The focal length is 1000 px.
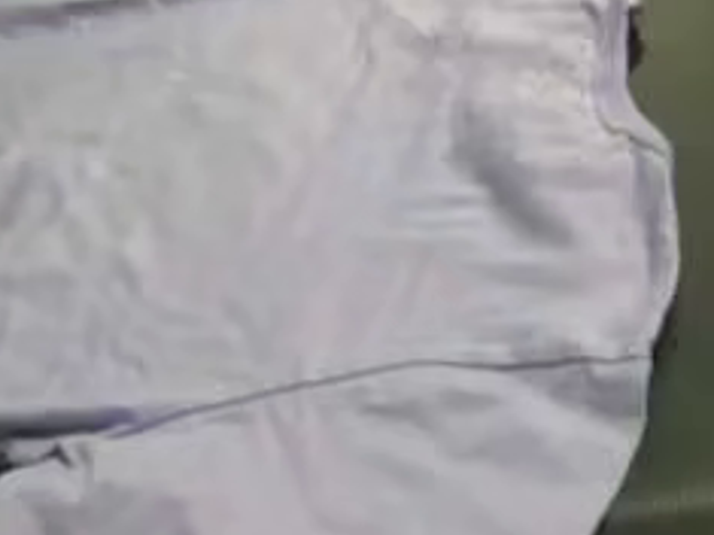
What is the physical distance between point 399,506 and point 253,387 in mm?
74

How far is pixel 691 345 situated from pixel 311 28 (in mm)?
307

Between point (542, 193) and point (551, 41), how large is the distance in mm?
133

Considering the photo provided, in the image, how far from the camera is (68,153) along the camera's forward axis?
1.600ft

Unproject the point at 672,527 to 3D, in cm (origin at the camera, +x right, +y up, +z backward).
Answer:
(8.9, -7.3, -26.7)

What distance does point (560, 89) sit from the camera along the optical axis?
46.7cm

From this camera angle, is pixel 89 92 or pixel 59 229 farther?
pixel 89 92

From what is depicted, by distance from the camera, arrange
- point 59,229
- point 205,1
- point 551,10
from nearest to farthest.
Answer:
point 59,229, point 551,10, point 205,1

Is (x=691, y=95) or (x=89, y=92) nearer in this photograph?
(x=691, y=95)

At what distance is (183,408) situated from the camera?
0.337m

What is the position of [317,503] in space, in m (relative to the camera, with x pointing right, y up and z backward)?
(-0.011, -0.070, -0.298)

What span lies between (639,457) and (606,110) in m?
0.203

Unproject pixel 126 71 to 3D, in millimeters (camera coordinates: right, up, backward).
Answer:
(-114, 98, -548)

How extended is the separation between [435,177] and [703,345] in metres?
0.146

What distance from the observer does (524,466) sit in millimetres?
292

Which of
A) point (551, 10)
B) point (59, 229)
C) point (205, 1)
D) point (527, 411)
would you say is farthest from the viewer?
point (205, 1)

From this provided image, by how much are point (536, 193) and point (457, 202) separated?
0.032m

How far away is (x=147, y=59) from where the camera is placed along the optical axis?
554 millimetres

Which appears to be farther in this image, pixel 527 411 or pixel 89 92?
pixel 89 92

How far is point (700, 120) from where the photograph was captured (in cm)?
43.0

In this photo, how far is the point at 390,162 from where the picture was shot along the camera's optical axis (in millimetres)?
440

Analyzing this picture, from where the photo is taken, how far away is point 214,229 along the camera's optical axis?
42.0cm

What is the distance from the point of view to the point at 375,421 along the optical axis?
31.9 cm
